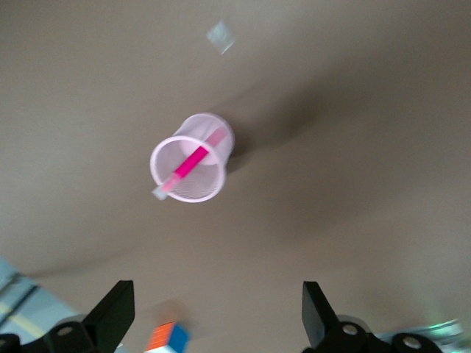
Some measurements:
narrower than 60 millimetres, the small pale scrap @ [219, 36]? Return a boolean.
true
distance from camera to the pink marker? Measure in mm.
~350 millimetres
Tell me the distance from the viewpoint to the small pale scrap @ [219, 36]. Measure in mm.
~341 millimetres
